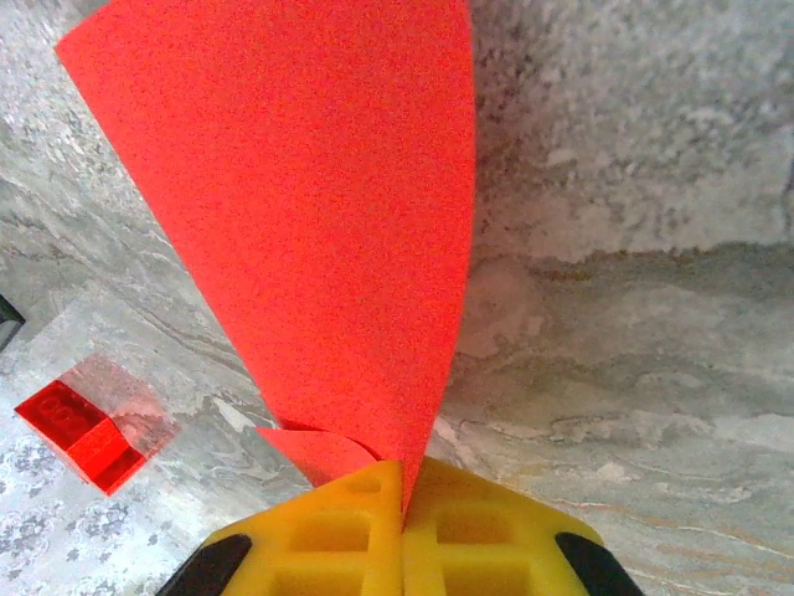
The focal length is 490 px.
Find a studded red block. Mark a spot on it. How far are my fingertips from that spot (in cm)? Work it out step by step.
Where the fingertips would meet: at (404, 482), depth ≈ 9.3 cm
Studded red block: at (81, 433), depth ≈ 32.0 cm
Forward = object depth - fingertip depth = 32.0 - 9.3 = 22.7 cm
Right of the fingertips ≈ -21.3 cm
Down from the fingertips ≈ 5.5 cm
Straight-line distance = √(forward² + right² + down²) = √(22.7² + (-21.3)² + 5.5²) = 31.6 cm
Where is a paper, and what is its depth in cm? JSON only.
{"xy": [293, 137], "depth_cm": 7.6}
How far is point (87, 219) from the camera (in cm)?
14.7
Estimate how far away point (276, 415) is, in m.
0.151
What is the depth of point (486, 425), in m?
0.098
